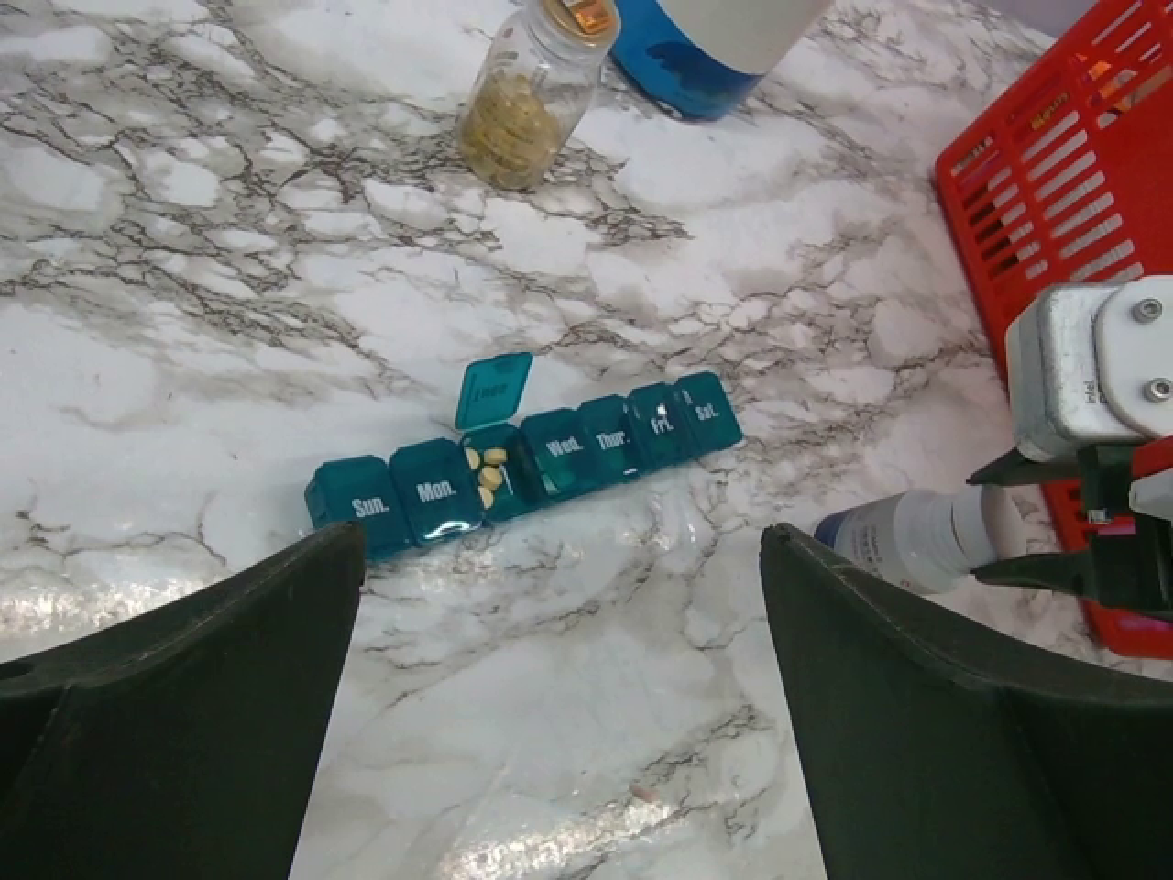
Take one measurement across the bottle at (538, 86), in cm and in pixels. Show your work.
Real size ≈ 4.8 cm
Endpoints: (485, 64), (586, 107)
Size in pixels = √((586 - 485)² + (107 - 64)²) = 110 px
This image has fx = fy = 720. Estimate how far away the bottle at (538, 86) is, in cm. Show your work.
Depth = focal length × real size / size in pixels = 720 × 4.8 / 110 = 31.4 cm
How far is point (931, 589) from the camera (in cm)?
33.2
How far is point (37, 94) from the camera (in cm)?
28.0
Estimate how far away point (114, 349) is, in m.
0.266
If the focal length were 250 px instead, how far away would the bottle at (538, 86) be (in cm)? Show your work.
Depth = focal length × real size / size in pixels = 250 × 4.8 / 110 = 10.9 cm
